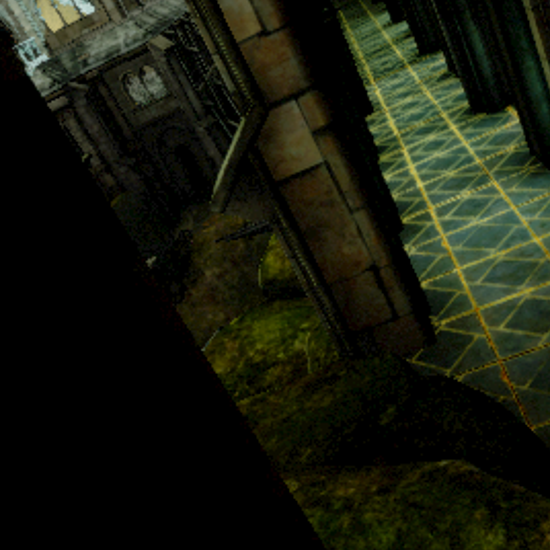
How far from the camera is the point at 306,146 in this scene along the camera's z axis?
6.25 meters

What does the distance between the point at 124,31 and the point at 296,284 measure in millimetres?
25603

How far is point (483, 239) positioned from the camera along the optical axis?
28.3 feet

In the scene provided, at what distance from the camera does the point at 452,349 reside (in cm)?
712

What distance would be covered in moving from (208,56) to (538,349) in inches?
1501

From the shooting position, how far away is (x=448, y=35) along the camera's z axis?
1160cm

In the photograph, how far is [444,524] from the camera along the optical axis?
3101 mm

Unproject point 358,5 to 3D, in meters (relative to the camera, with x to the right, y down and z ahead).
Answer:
(3.84, -12.58, 29.48)

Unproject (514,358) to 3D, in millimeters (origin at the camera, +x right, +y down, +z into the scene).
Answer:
(2390, 805, 6625)

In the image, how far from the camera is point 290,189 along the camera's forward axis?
6481 millimetres

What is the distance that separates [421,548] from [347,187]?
4043 millimetres

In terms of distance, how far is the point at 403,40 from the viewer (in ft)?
65.2

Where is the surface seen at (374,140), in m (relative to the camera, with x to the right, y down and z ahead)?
(2.09, -2.86, 13.58)

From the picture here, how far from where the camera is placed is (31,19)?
32.5 metres

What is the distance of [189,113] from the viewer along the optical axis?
33.0m

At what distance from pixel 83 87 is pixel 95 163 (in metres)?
3.79
